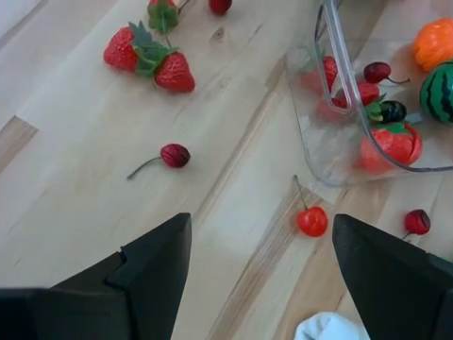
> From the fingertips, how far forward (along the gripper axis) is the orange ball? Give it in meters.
0.223 metres
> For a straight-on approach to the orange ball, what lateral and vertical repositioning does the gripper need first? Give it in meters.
right by 0.191 metres / up by 0.074 metres
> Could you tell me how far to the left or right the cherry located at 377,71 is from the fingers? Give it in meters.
right by 0.126 metres
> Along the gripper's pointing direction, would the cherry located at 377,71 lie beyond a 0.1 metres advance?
yep
